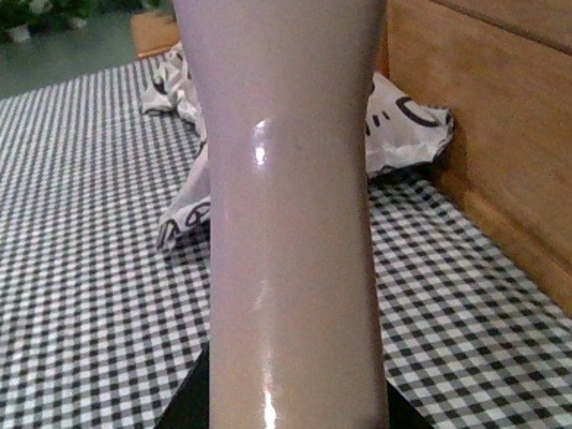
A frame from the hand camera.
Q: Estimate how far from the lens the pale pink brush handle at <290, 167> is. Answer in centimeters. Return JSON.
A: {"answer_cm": 8.2}
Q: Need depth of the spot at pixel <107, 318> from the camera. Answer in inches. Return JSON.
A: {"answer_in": 27.5}
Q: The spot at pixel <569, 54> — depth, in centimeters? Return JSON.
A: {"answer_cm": 52.8}
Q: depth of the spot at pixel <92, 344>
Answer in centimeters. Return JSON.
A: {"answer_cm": 66.3}
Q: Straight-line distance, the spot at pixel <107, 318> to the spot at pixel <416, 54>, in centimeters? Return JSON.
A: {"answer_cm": 52.2}
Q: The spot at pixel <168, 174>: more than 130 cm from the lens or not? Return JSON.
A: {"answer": false}
